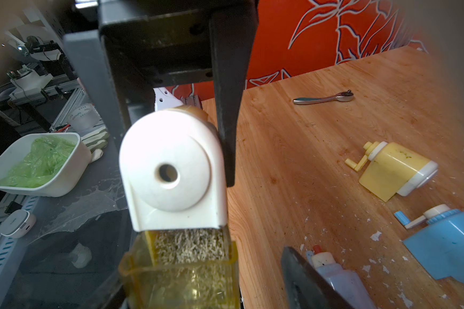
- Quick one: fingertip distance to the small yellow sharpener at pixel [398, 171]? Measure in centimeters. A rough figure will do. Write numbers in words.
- Thirty-four centimetres.
